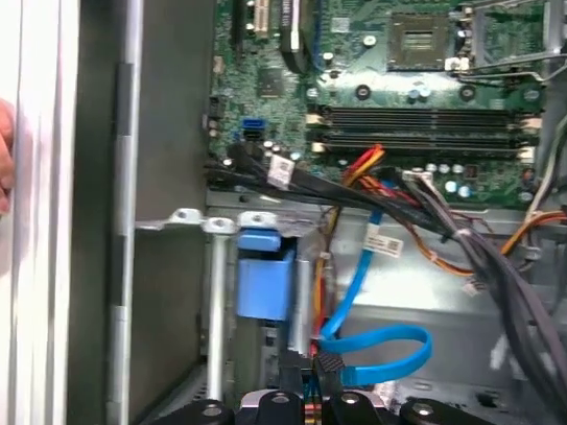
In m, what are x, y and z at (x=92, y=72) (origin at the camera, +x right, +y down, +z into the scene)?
(-0.083, -0.061, 0.178)

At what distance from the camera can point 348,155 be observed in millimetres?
307

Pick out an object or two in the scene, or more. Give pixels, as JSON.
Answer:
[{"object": "blue wire", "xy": [391, 373]}]

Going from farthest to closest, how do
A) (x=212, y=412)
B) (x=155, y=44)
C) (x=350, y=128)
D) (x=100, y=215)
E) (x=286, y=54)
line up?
(x=350, y=128) → (x=286, y=54) → (x=155, y=44) → (x=100, y=215) → (x=212, y=412)

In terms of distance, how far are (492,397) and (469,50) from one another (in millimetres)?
257

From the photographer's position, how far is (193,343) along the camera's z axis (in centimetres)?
32.4

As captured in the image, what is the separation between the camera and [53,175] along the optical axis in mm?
379

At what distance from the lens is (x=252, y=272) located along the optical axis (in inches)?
7.29

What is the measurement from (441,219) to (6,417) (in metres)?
0.432

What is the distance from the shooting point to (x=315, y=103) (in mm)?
317

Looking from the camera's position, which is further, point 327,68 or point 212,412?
point 327,68

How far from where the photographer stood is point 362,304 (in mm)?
331

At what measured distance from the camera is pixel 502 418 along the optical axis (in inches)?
11.35

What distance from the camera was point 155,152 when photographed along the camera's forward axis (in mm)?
218

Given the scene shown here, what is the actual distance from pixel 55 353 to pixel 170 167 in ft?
0.836

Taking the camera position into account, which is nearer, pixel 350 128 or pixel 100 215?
pixel 100 215

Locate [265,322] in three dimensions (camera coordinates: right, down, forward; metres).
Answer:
(-0.008, 0.050, 0.189)

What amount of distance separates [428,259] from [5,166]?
14.62 inches
